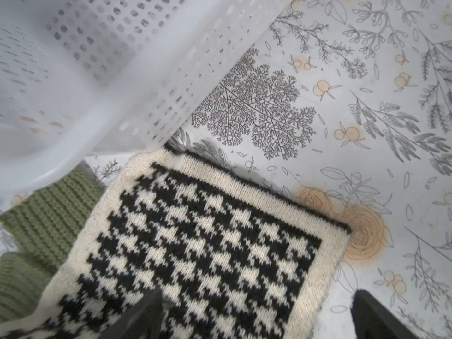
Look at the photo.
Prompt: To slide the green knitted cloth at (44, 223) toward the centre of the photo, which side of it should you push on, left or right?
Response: left

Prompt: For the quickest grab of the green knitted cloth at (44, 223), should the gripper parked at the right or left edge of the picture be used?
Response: left

